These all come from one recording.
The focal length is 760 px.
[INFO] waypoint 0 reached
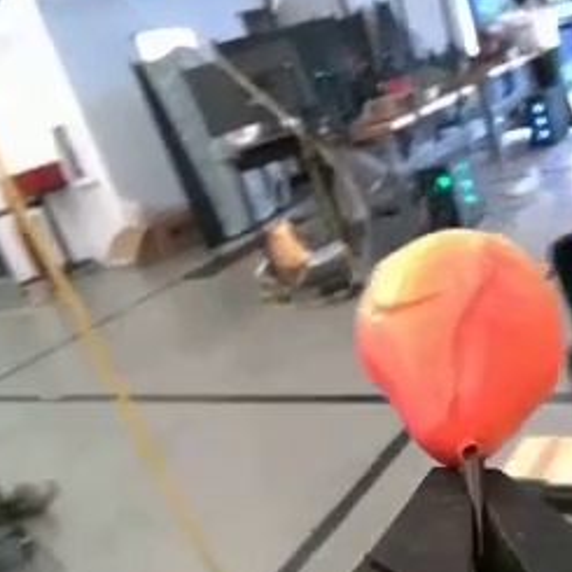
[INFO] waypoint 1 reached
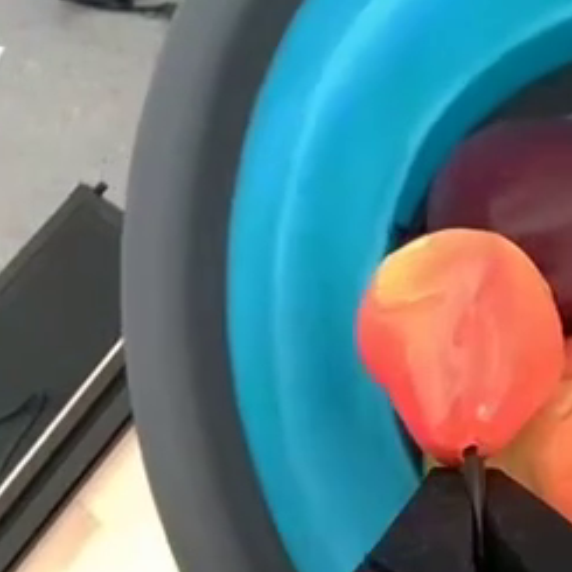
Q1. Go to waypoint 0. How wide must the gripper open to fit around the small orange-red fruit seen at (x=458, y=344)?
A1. around 3.1 centimetres

